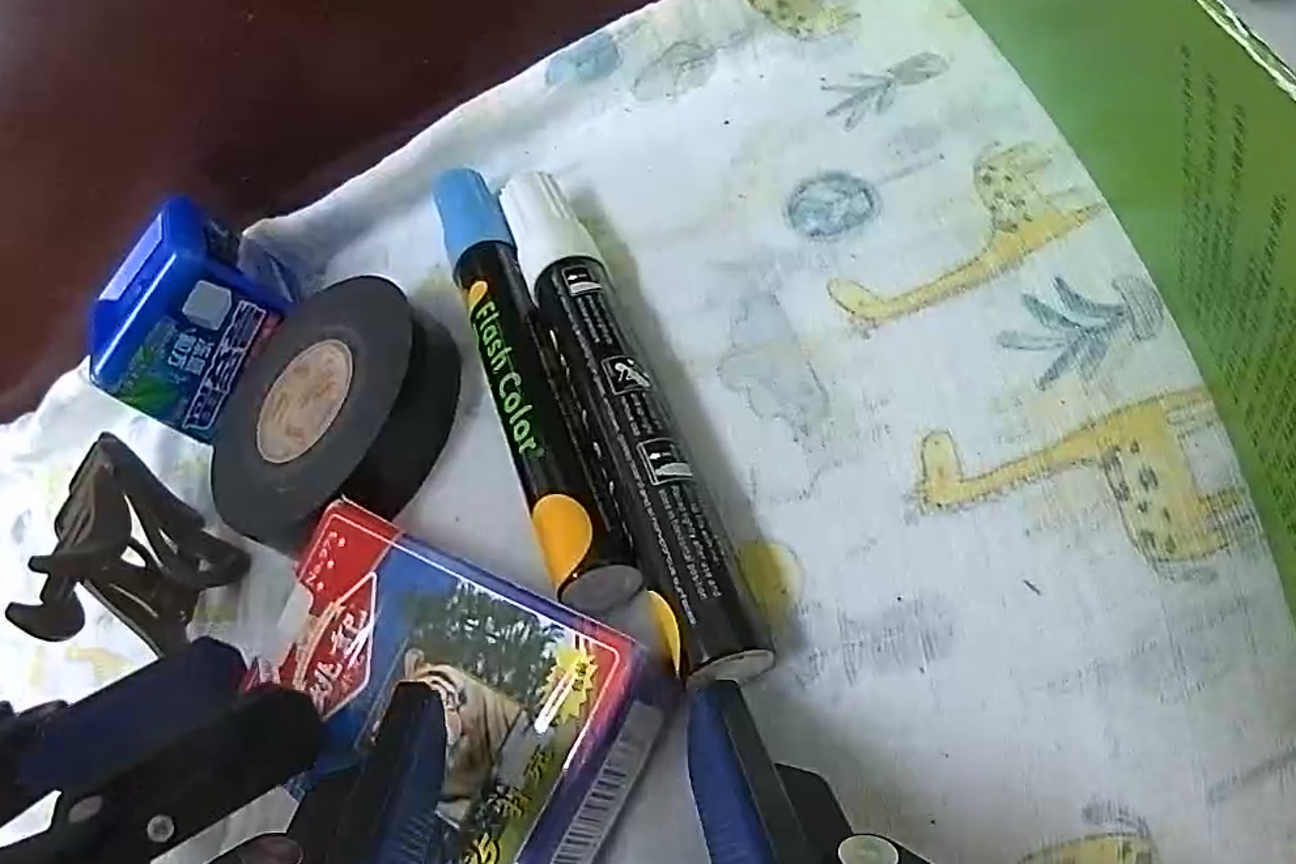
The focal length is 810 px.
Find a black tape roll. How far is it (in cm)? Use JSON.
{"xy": [347, 401], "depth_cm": 18.6}
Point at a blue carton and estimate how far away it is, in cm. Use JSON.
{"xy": [194, 296], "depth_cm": 20.2}
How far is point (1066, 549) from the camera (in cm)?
10.4
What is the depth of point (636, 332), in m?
0.17
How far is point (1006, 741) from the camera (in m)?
0.10
